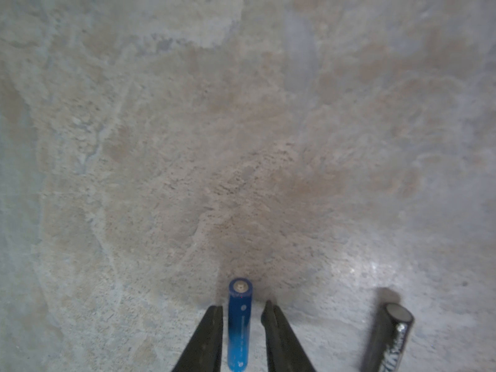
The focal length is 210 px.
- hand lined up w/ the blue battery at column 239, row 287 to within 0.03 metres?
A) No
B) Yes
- B
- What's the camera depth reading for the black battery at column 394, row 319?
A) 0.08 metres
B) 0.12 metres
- A
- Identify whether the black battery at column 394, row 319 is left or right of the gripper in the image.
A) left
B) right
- B
